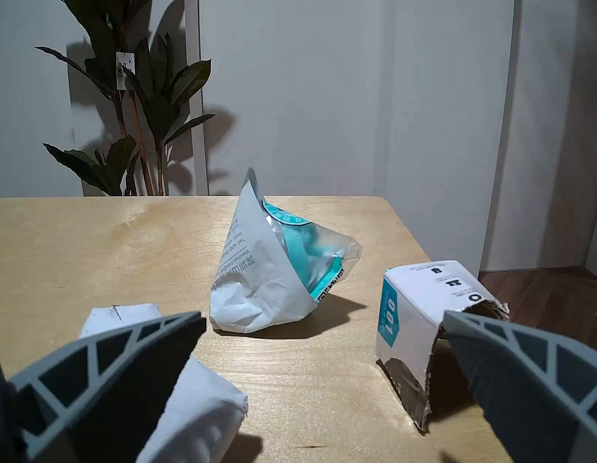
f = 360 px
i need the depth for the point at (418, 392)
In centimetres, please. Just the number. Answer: 16.0
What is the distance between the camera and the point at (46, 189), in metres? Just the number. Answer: 1.679
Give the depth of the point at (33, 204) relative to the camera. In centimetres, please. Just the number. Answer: 49.7
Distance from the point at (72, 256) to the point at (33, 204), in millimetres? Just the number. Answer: 229
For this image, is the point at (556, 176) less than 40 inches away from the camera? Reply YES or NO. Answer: NO.
